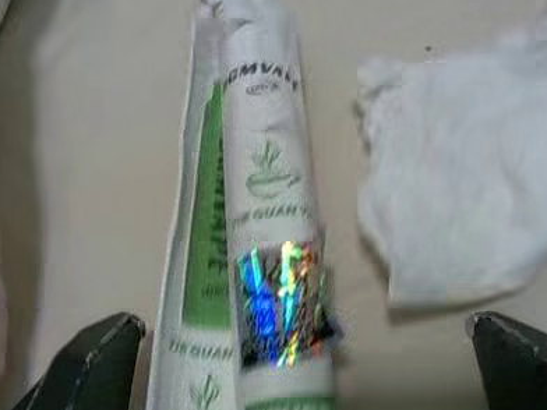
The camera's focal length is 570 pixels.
What is the distance between the camera and the point at column 179, row 375? A rough figure will do.
About 0.10 m.
the camera and the point at column 316, row 403 less than 0.04 m apart?
Nope.
quick q: the white-and-green wrapped tube seen at column 253, row 366 farther from cam than the point at column 264, row 63?
Nope.
What's the depth to the point at column 296, row 258? A rough figure will do.
About 0.11 m.
How far would I have to move to get from the white-and-green wrapped tube seen at column 253, row 366 to the point at column 526, row 204 in a straight line? A rough figure will do.
About 0.06 m.
depth check: the point at column 377, row 275 beyond the point at column 297, row 290?
Yep.
How far is the point at column 526, row 204 from me, looking through this camera? A rough figure will do.
About 0.12 m.
